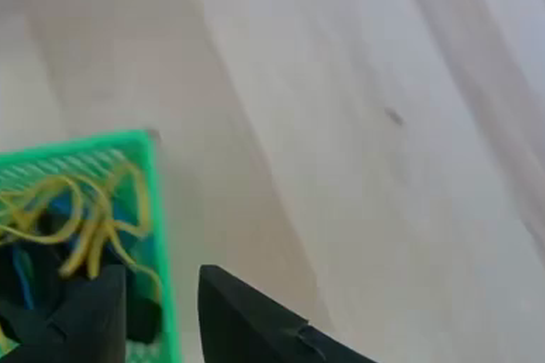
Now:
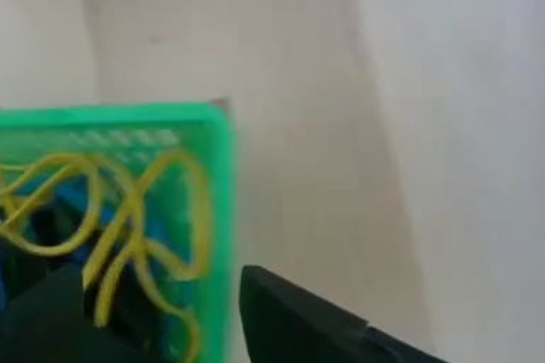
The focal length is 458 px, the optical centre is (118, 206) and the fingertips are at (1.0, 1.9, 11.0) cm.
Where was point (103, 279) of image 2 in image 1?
[90, 254]
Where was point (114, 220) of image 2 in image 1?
[91, 216]
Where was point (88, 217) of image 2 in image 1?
[73, 217]
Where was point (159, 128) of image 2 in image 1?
[109, 146]
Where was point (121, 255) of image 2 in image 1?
[99, 237]
